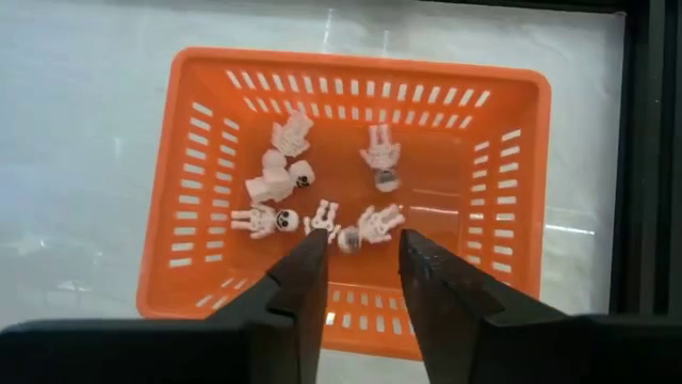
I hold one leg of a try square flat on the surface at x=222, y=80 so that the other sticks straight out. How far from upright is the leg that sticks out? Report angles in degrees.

76

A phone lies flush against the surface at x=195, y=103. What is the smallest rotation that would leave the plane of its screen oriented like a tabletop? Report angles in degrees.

75

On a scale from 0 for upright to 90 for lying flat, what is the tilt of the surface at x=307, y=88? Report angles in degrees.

11

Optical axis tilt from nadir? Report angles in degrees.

6

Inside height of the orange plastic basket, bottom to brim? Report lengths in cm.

5

